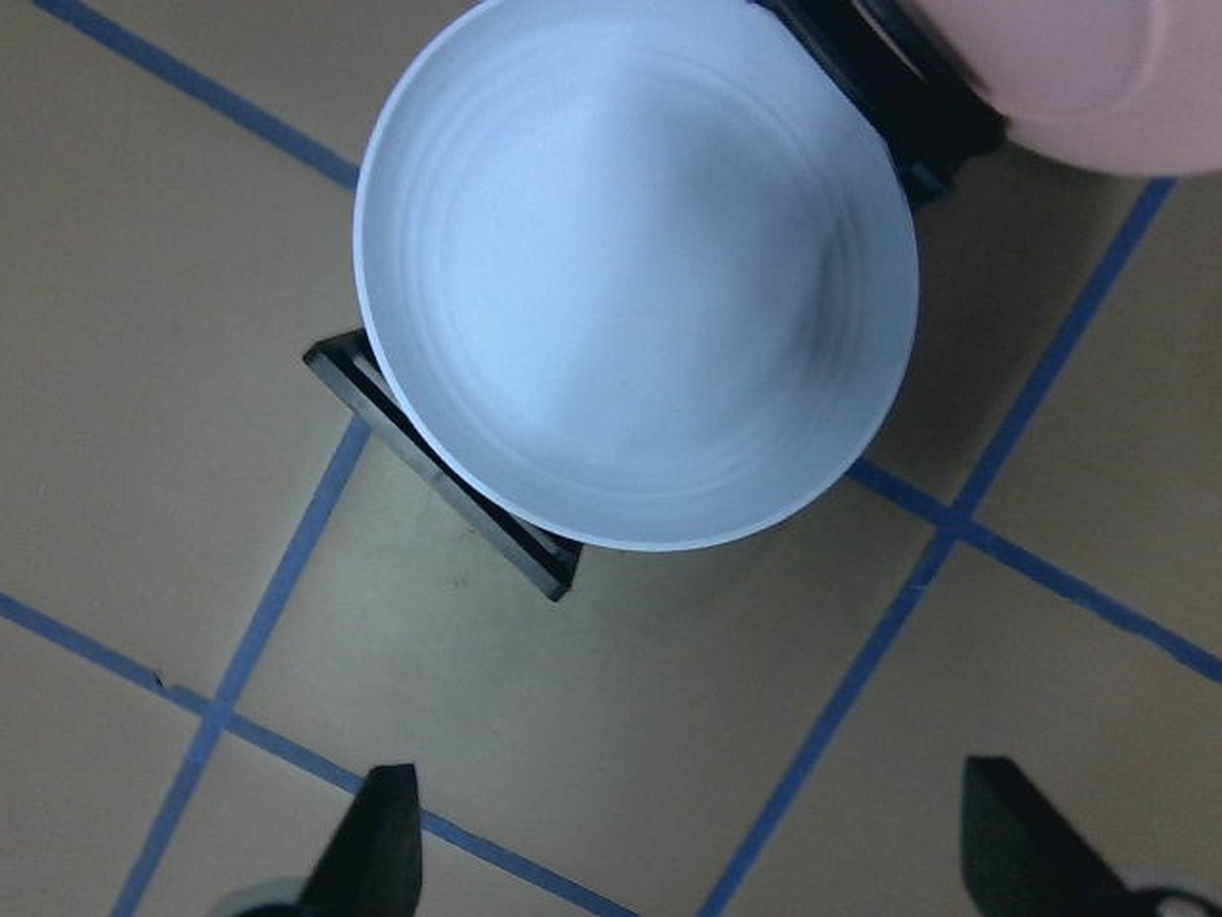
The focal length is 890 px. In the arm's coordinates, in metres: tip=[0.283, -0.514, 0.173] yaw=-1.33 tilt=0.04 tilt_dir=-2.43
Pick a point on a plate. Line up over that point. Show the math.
Plate: pixel (634, 247)
Spot straight below the gripper: (646, 559)
Gap right in the image ≈ -0.001 m
Gap up in the image ≈ 0.110 m
Image right, in the arm's axes = (cos(yaw), sin(yaw)) = (cos(-1.33), sin(-1.33)) = (0.238, -0.971)
Image up, in the arm's axes = (-sin(yaw), cos(yaw)) = (0.971, 0.238)
Move = gap right * image right + gap up * image up = -0.001 * (0.238, -0.971) + 0.110 * (0.971, 0.238) = (0.107, 0.027) m
Goal = tip + move = (0.283, -0.514) + (0.107, 0.027) = (0.390, -0.487) m
Length of the move = sqrt(0.107^2 + 0.027^2) = 0.110 m
Lined up to begin with (within 0.02 m)? 0.110 >= 0.02, so no
